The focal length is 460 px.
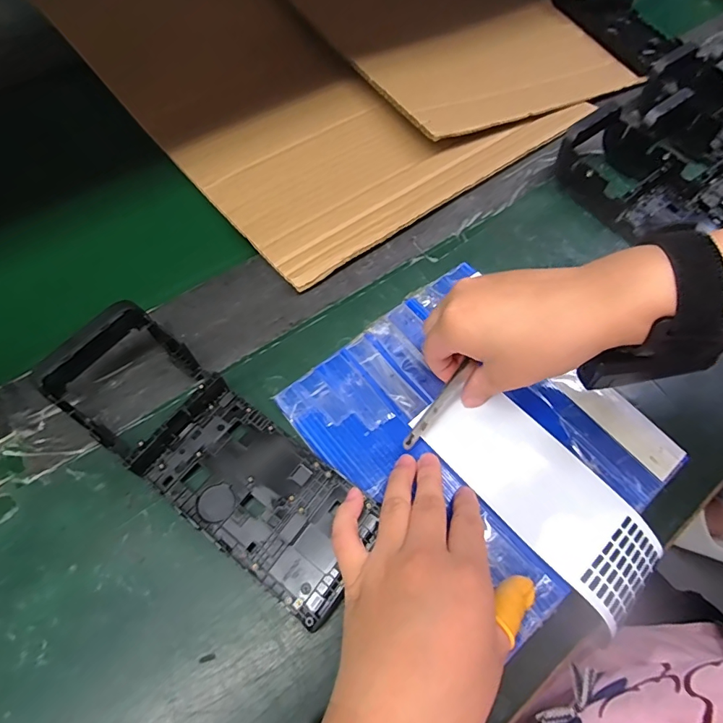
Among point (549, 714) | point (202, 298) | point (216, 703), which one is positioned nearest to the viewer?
point (216, 703)

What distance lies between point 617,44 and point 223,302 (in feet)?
1.796

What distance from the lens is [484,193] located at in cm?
41.4

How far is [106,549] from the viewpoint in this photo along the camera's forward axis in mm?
264

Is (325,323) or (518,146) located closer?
(325,323)

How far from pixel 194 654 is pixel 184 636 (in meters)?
0.011

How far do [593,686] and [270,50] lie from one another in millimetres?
629

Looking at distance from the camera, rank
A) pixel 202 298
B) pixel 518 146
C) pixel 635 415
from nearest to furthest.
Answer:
pixel 635 415
pixel 202 298
pixel 518 146

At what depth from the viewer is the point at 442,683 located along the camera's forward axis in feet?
0.590

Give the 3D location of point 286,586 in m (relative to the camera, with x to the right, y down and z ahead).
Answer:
(-0.041, 0.123, 0.250)

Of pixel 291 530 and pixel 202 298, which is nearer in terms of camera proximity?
pixel 291 530

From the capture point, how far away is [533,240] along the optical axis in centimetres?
38.9

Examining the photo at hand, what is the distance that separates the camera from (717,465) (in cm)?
30.2

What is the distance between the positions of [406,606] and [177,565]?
0.144 meters

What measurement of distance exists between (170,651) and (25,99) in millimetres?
595

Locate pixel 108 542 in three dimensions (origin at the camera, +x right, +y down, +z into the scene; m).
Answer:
(-0.148, 0.106, 0.266)

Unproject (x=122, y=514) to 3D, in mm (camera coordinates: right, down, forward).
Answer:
(-143, 92, 273)

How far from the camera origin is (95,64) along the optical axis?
48.7 cm

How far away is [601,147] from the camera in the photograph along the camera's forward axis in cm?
44.8

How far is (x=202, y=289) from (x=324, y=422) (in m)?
0.149

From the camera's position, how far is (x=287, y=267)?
1.172ft

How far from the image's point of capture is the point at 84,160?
533 millimetres
